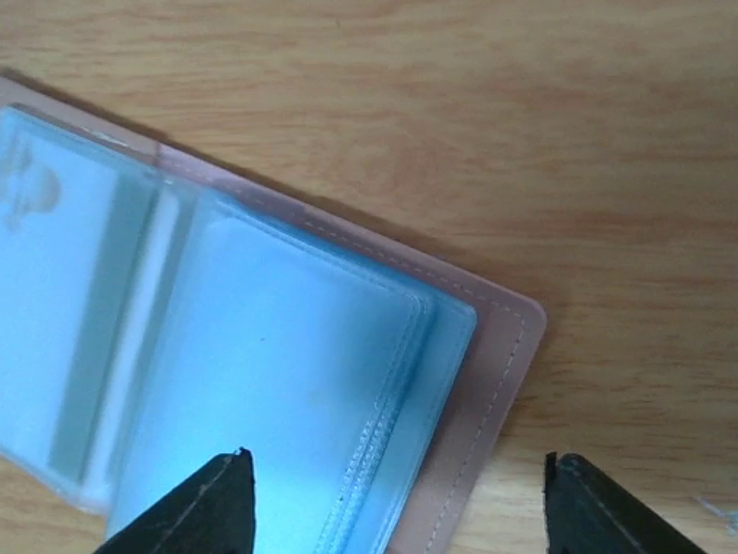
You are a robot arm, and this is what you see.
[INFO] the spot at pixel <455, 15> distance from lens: 0.12 m
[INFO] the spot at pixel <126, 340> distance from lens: 0.15 m
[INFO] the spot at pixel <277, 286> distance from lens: 0.13 m
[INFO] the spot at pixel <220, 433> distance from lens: 0.14 m
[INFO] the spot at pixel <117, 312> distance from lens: 0.15 m
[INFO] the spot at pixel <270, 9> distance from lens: 0.13 m
